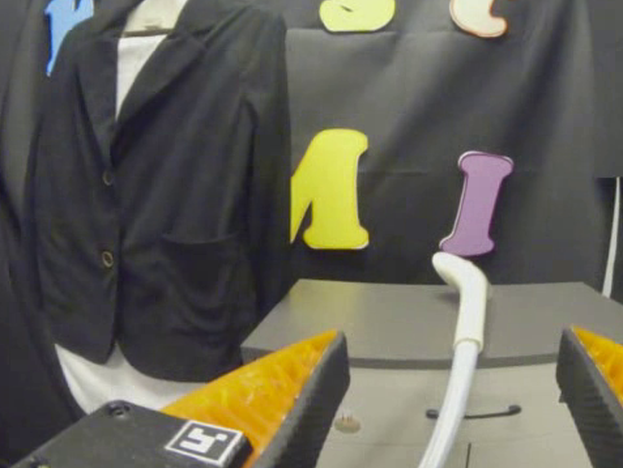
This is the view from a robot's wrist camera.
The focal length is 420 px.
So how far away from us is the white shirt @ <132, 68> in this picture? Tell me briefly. 22.1 in from the camera.
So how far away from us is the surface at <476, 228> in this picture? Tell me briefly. 36.5 in from the camera.
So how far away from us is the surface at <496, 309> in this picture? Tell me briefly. 22.6 in from the camera.
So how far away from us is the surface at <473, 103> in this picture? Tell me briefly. 34.6 in from the camera.
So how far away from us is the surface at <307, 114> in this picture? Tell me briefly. 36.7 in from the camera.
